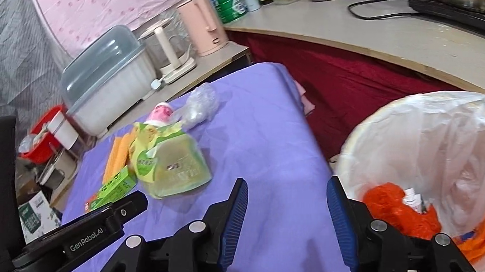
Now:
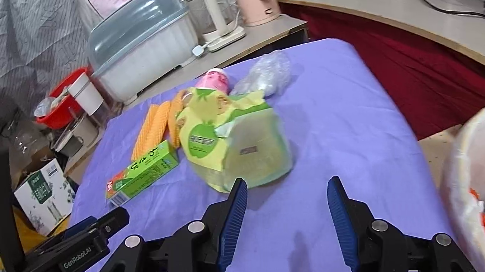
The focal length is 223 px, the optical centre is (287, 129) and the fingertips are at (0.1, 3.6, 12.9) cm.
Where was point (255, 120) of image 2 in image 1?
[174, 143]
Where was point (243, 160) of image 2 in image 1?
[169, 174]
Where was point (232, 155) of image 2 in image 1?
[159, 171]
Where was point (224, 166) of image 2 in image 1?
[154, 180]
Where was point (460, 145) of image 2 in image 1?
[346, 146]
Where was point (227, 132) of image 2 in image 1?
[153, 154]
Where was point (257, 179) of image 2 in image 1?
[180, 188]
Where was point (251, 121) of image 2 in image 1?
[171, 144]
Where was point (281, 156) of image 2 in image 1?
[199, 169]
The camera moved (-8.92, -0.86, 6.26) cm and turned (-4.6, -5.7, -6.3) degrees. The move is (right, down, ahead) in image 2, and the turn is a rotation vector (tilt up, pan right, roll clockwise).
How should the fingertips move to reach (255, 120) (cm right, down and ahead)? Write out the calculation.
In image 1: (174, 143)
Lens distortion: too large to triangulate
Depth by eye ≈ 21.3 cm
Right of the camera = (x - centre x) × depth / focal length = (255 - 287) × 21.3 / 223 = -3.1 cm
Down from the camera = (y - centre y) × depth / focal length = (120 - 129) × 21.3 / 223 = -0.9 cm
Offset = (right, down, depth) - fingertips = (-3.1, -0.9, 21.3) - (0.1, 3.6, 12.9) = (-3.2, -4.5, 8.4) cm
Between the fingers? no
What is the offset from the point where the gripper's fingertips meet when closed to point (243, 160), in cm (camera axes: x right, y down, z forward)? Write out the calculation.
In image 1: (169, 174)
Lens distortion: too large to triangulate
Depth by eye ≈ 21.1 cm
Right of the camera = (x - centre x) × depth / focal length = (243 - 287) × 21.1 / 223 = -4.2 cm
Down from the camera = (y - centre y) × depth / focal length = (160 - 129) × 21.1 / 223 = 2.9 cm
Offset = (right, down, depth) - fingertips = (-4.2, 2.9, 21.1) - (0.1, 3.6, 12.9) = (-4.3, -0.7, 8.2) cm
Between the fingers? no
